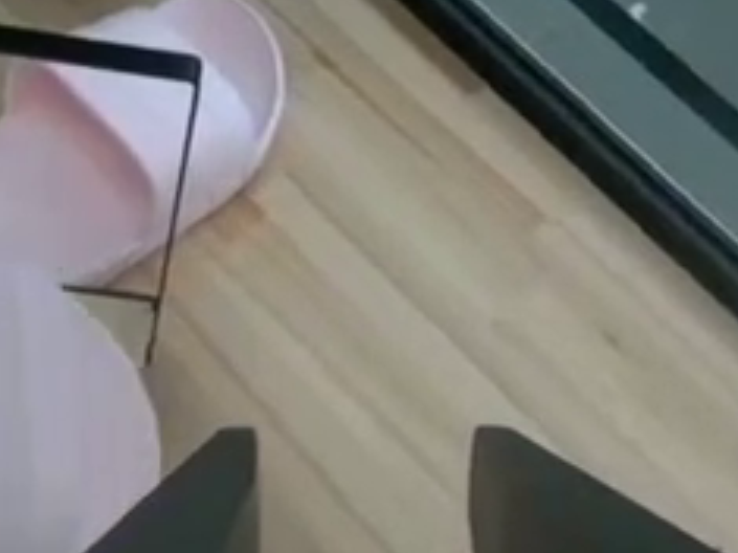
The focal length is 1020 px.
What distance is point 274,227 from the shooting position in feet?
1.64

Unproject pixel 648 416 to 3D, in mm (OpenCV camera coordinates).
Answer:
(134, 68, 504)

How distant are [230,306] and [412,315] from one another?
8.9 cm

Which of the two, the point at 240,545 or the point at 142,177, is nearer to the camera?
the point at 240,545

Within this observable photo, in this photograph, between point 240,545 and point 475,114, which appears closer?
point 240,545

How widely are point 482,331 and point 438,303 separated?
0.03 m

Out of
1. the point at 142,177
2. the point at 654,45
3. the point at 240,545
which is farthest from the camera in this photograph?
the point at 654,45

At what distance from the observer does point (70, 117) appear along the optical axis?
0.45m

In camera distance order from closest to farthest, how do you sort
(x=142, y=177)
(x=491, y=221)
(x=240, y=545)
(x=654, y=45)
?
(x=240, y=545) → (x=142, y=177) → (x=491, y=221) → (x=654, y=45)

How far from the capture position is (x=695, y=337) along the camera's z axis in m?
0.53

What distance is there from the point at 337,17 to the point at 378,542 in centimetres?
29.2

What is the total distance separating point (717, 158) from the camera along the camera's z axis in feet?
5.85

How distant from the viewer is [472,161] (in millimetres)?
549

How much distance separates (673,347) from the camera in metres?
0.53

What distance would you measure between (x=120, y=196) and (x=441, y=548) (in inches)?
8.27

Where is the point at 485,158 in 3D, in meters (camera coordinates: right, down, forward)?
(0.061, -0.063, 0.552)

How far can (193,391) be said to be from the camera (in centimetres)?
45.0

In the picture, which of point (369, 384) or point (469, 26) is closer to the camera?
point (369, 384)

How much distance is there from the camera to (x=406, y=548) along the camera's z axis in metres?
0.44

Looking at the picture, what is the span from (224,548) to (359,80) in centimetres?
49.6

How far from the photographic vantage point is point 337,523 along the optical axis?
1.443 feet

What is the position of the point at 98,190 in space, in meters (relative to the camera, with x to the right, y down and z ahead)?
(-0.122, -0.039, 0.448)

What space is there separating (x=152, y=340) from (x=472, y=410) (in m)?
0.15
